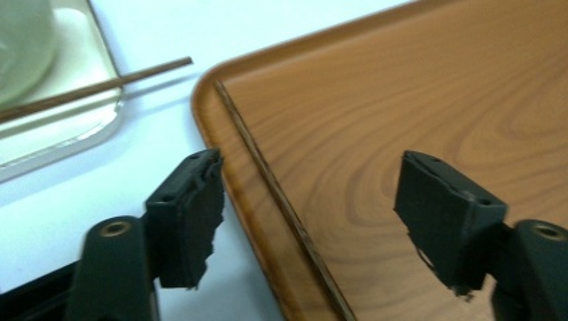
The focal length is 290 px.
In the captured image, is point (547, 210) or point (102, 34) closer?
point (547, 210)

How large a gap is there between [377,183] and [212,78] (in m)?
0.121

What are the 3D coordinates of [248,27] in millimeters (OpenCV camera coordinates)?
(-28, -104, 225)

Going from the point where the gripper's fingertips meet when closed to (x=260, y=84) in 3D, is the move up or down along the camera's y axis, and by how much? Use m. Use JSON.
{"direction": "up", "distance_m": 0.059}

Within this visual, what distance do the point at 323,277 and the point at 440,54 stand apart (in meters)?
0.185

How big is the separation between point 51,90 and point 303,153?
0.553 ft

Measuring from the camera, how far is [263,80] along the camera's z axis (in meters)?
0.197

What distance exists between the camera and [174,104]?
0.621 ft

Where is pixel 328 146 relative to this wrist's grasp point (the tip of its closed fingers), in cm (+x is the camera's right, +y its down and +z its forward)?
(1.7, -1.6, 6.2)

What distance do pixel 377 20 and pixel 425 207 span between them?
7.31 inches

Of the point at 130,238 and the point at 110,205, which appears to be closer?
the point at 130,238

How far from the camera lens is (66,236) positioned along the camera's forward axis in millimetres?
148

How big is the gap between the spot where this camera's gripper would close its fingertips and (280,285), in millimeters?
57

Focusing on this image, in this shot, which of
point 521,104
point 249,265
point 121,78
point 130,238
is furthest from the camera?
point 521,104

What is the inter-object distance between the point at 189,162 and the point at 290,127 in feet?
0.329

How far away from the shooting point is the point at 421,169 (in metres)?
0.087

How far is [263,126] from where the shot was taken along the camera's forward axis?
7.09 inches

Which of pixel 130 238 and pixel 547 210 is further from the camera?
pixel 547 210

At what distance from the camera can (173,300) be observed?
5.39 inches

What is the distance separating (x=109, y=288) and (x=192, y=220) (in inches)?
0.98

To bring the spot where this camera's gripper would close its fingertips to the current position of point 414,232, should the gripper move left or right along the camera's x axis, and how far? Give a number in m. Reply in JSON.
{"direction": "right", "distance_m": 0.031}

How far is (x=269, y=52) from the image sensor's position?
0.197 meters

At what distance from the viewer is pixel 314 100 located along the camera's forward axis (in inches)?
7.53

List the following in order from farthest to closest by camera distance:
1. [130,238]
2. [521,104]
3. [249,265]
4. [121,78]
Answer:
[521,104]
[121,78]
[249,265]
[130,238]

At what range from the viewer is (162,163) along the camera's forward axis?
17.0 cm

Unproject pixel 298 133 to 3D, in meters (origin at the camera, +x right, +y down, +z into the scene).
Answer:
(0.008, -0.017, 0.179)

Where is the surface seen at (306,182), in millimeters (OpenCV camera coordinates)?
(12, 12, 164)
